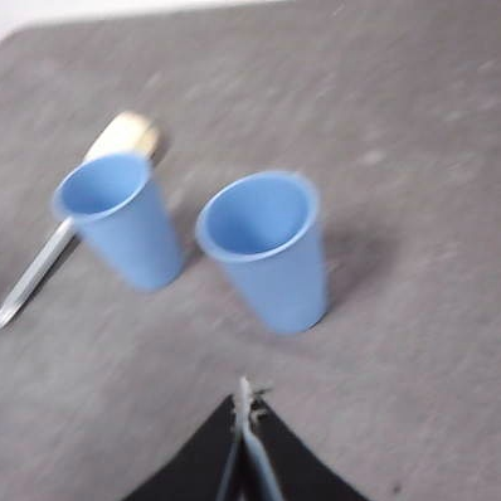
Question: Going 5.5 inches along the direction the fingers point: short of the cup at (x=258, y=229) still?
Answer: yes

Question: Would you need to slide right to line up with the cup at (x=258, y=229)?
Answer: yes

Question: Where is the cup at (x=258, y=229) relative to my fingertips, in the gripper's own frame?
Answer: 0.4 inches to the right / 1.4 inches down / 12.2 inches forward

